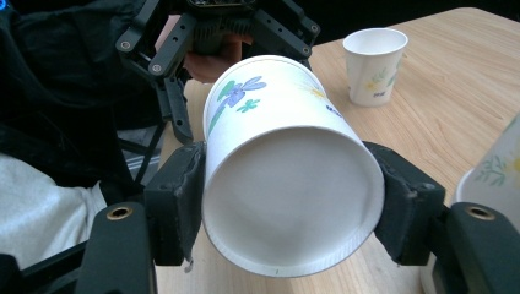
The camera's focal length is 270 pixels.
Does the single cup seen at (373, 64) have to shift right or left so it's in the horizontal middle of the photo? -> left
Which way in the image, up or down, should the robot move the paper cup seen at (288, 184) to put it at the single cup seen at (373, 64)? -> up
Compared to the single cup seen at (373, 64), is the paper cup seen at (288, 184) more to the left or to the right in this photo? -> left
